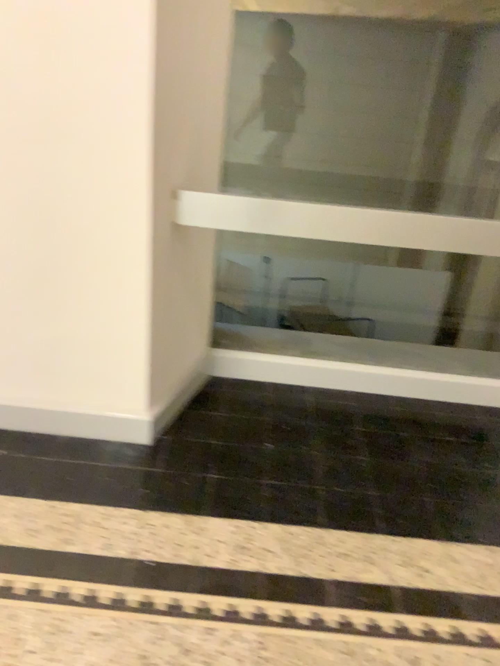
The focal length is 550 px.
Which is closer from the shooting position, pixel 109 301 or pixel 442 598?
pixel 442 598

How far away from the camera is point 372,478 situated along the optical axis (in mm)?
2107

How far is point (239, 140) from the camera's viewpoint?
7.39 feet

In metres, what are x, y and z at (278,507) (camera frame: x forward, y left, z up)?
(1.93, -0.10, -0.61)

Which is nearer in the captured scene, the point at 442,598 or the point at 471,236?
the point at 442,598

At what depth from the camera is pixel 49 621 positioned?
4.81ft

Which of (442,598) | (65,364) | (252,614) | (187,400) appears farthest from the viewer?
(187,400)

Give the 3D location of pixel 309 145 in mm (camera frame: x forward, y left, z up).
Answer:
(2262, -241, 760)

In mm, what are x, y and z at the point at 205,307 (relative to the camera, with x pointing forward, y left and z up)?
(2451, 201, 107)

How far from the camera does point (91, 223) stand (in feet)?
6.04

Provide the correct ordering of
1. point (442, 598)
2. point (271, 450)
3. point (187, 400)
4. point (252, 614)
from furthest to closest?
point (187, 400), point (271, 450), point (442, 598), point (252, 614)

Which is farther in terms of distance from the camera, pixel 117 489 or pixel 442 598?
pixel 117 489

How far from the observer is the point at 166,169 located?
6.12ft

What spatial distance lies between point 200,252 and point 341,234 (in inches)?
23.2

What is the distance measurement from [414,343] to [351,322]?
0.34 meters

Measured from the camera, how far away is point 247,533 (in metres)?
1.80

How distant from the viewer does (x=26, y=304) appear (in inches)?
77.9

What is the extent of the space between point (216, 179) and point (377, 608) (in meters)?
1.66

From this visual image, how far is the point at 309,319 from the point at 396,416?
668mm

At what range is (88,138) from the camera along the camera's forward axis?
5.66 feet

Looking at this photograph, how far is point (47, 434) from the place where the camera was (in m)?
2.16

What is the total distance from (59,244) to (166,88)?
622 mm

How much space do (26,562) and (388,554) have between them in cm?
111
